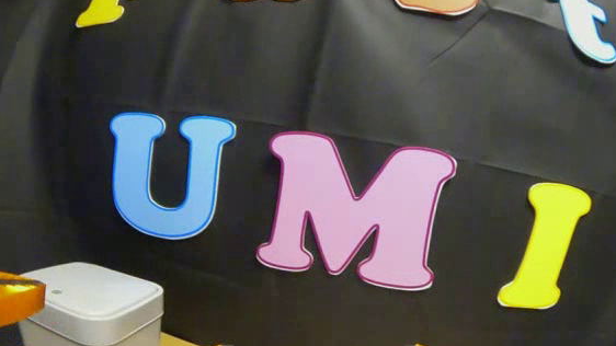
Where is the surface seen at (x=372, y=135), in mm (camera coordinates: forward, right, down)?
(766, 142, -97)

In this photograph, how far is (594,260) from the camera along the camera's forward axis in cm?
63.7

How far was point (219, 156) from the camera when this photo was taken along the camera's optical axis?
0.815 meters

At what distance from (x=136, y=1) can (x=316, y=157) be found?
0.759m

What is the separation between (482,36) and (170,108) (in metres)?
0.806

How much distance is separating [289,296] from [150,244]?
40.0cm

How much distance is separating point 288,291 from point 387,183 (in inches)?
14.60

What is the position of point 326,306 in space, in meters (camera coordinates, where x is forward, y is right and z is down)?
(0.771, 0.042, 0.356)

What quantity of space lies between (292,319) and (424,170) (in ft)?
1.679

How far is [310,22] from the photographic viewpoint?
0.796 metres

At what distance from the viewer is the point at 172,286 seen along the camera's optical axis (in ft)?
2.752

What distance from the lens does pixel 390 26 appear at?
2.530ft

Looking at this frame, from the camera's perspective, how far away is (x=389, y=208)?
749 mm

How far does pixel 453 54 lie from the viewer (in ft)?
2.419

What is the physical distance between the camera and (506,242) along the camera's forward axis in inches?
27.39

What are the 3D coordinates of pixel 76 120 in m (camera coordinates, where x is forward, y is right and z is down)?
(0.866, -0.688, -0.189)

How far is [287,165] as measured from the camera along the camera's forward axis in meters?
0.786

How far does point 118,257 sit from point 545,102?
1.212 m
